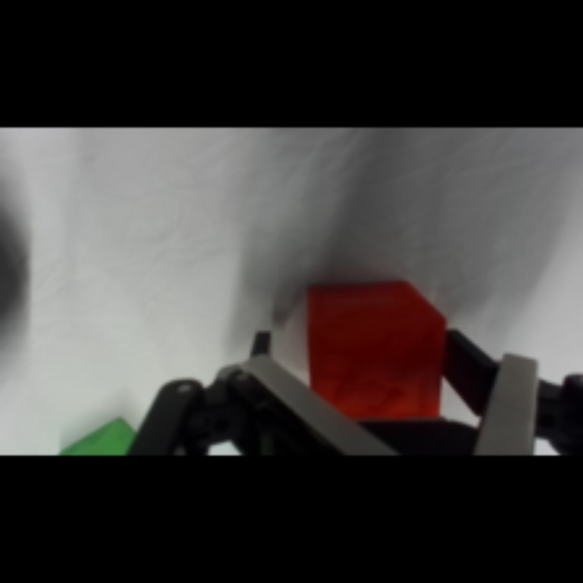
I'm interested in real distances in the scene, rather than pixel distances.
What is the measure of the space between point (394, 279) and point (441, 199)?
1.77 inches

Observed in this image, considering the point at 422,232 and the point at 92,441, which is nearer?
the point at 422,232

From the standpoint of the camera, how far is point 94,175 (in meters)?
0.157

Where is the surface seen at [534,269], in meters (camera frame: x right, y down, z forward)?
(0.124, -0.013, 0.161)

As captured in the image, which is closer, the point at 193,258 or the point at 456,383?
the point at 456,383

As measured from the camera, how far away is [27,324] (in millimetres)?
181

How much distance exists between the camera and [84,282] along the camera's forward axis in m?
0.173

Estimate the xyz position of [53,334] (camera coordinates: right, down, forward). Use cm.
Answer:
(-13.9, 2.3, 18.2)

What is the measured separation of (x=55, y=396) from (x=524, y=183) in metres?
0.285

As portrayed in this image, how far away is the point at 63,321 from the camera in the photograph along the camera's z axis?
0.180 m

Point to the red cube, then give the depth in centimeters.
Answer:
(376, 352), 12.2 centimeters

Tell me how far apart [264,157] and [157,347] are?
0.120m

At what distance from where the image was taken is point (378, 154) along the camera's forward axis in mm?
150

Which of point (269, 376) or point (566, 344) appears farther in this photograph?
point (566, 344)

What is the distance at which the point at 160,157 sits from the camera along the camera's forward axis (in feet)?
0.505

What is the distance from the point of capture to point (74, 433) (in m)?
0.201

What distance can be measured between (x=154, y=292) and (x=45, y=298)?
6.3cm

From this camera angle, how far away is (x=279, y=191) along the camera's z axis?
0.156 m
